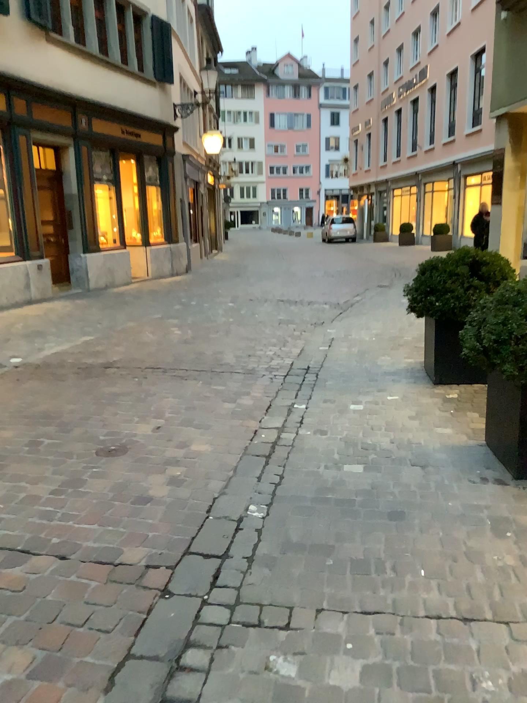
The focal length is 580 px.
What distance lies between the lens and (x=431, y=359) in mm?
4508

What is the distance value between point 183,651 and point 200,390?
264cm

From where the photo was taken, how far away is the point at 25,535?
2363mm

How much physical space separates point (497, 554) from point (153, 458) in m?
1.75

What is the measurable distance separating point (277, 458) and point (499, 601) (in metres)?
1.46

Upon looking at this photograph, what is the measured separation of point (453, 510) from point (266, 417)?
5.01 ft

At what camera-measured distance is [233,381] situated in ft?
14.9

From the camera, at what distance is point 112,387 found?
14.4 ft

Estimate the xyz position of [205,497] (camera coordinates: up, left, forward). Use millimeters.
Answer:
(-721, 266, 2738)

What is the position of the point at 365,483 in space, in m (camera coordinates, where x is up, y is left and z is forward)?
(-0.68, -0.50, 2.84)

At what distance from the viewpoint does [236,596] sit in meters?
2.02

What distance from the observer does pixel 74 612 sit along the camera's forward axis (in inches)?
75.8

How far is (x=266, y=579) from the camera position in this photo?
6.91 feet

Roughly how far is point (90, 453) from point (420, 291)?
2726mm

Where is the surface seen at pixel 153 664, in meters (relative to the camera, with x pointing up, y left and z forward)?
(-0.94, 0.32, 1.71)

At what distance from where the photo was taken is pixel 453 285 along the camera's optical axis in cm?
416

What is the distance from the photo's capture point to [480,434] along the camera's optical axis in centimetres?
336

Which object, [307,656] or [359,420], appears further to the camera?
[359,420]

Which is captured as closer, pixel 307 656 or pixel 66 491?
pixel 307 656

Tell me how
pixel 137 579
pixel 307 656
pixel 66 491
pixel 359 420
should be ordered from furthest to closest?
1. pixel 359 420
2. pixel 66 491
3. pixel 137 579
4. pixel 307 656

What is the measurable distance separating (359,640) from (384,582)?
1.00ft

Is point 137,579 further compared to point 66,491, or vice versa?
point 66,491

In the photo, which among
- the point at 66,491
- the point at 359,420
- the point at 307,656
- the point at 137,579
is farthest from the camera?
the point at 359,420
